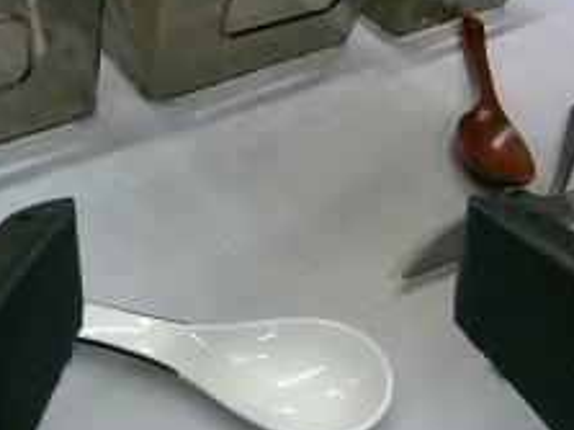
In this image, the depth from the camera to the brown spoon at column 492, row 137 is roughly 30 cm.
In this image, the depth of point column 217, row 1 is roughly 24 cm.
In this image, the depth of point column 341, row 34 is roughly 34 cm.
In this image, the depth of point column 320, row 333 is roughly 20 cm.
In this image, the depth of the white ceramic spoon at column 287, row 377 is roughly 20 cm.
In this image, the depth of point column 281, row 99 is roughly 30 cm.
